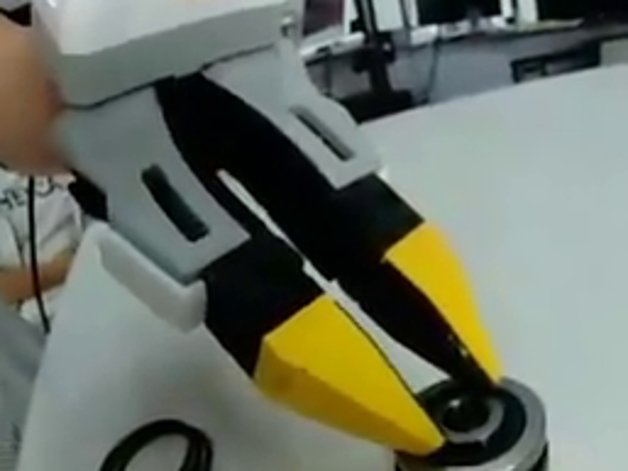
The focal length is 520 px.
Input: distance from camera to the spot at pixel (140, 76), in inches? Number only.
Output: 5.3
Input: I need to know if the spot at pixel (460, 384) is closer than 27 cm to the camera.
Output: Yes
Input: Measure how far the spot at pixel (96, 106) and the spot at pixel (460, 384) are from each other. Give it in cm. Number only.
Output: 12.7
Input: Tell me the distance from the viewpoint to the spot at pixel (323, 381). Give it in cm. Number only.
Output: 11.3
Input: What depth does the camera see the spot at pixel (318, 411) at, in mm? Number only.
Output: 117
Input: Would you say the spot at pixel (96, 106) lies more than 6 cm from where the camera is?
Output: Yes
